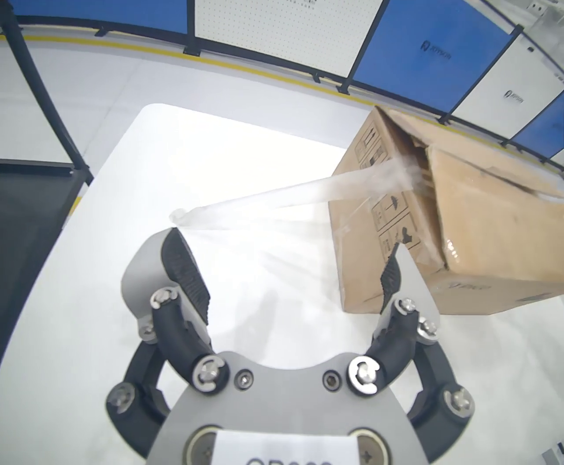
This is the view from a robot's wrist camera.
Q1. Distance from the point at column 73, row 44 to the point at column 287, row 81?
A) 172.6 cm
B) 48.2 cm
C) 91.2 cm
A1. A

Q2. How far away from the viewer does the point at column 447, row 267 sit?
A) 30.3 cm
B) 15.6 cm
C) 8.0 cm
A2. B

Q3. Give me the range from the camera to the point at column 236, row 447.
A) 2.1 cm
B) 4.6 cm
C) 1.0 cm
A3. B

Q4. Is the point at column 224, row 429 nearer than 2.1 cm to the camera or not?
A) Yes
B) No
A4. B

